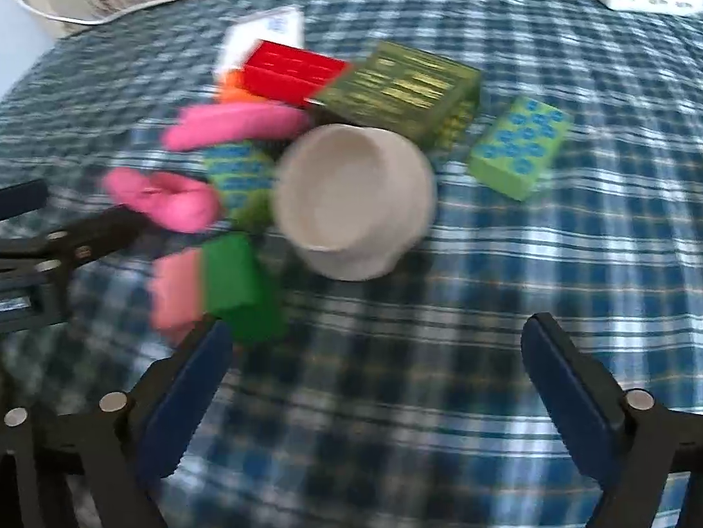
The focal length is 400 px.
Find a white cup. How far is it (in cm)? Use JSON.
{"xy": [353, 191], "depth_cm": 14.7}
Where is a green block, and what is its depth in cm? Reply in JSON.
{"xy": [513, 154], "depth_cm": 17.3}
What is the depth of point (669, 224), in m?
0.151
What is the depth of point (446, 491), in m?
0.102
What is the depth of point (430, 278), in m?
0.154
